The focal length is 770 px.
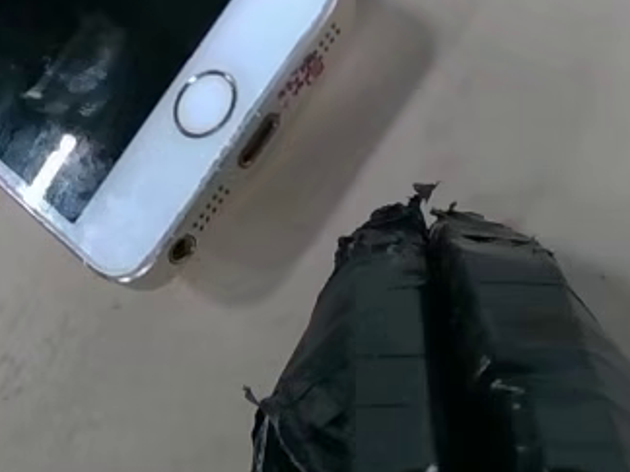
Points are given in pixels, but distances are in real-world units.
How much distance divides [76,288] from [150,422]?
0.026 metres

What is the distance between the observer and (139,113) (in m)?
0.113

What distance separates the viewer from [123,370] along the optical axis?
12.0 centimetres

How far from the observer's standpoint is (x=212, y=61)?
110 millimetres

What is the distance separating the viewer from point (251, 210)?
119 millimetres

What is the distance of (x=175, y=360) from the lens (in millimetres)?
117

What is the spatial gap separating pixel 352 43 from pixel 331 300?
0.178 ft

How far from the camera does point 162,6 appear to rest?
116mm

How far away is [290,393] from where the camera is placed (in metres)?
0.067

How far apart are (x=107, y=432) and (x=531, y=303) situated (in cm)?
7.4

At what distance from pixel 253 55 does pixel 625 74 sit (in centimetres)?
5.1

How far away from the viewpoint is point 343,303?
0.073 meters

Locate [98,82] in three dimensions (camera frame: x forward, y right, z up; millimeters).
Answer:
(118, -33, 24)

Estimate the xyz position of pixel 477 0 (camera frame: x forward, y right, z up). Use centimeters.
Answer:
(11.0, 2.4, 3.5)

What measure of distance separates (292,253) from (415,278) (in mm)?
40

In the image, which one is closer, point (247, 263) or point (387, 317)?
point (387, 317)

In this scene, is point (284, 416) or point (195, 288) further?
point (195, 288)

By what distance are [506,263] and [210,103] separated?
49 mm

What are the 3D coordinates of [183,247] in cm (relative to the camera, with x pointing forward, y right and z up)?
(11.1, -1.9, -0.2)

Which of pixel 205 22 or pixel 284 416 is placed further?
pixel 205 22

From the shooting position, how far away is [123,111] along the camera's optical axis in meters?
0.115
